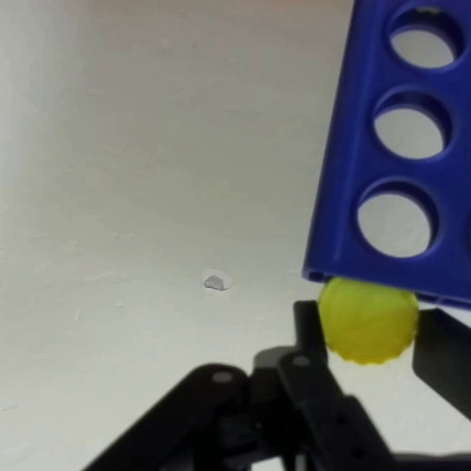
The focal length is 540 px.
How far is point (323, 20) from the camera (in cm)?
38.7
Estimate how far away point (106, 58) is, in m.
0.367
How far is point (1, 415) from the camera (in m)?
0.313
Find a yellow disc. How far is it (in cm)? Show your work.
Location: (366, 333)
Edge pixels: (320, 315), (416, 333)
Span in pixels = √((416 − 320)² + (333 − 315)²) = 98 px
Physical span ≈ 3.0 cm
Depth = focal length × physical span ÷ span in pixels = 540 × 3.0 ÷ 98 = 16.5 cm
